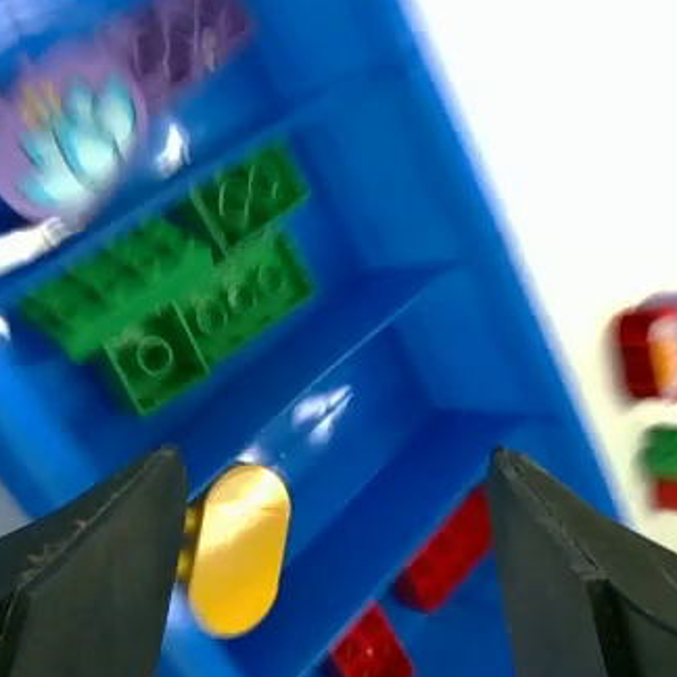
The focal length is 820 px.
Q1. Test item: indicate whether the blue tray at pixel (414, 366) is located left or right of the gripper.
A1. right

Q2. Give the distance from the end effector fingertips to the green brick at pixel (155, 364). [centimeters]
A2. 16.9 centimeters

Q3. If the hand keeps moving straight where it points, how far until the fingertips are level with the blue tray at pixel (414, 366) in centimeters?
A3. 18.0 centimeters

